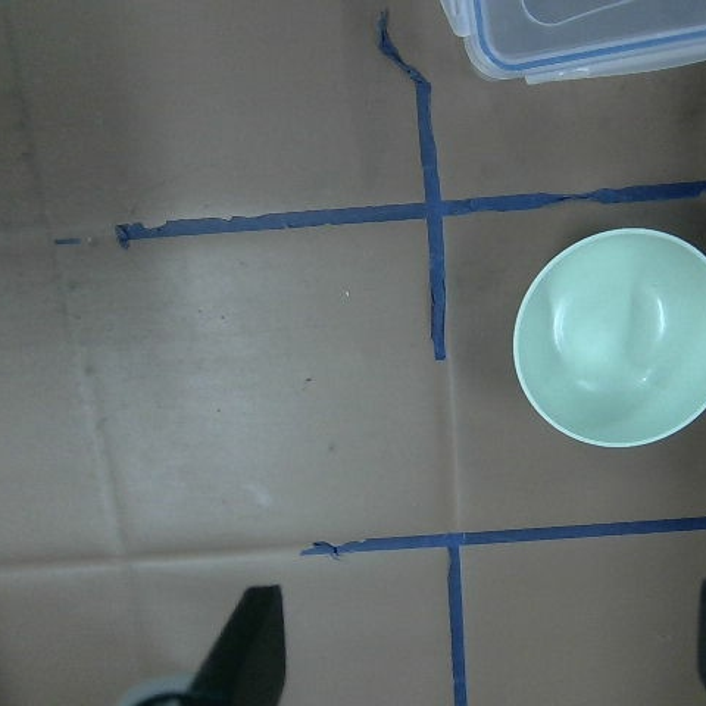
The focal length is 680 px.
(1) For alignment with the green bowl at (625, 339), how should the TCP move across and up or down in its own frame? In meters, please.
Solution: It's 0.115 meters right and 0.039 meters up.
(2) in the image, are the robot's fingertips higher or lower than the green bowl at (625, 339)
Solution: The robot's fingertips are lower in the image.
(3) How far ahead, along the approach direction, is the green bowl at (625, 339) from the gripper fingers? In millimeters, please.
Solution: Still 307 millimeters.
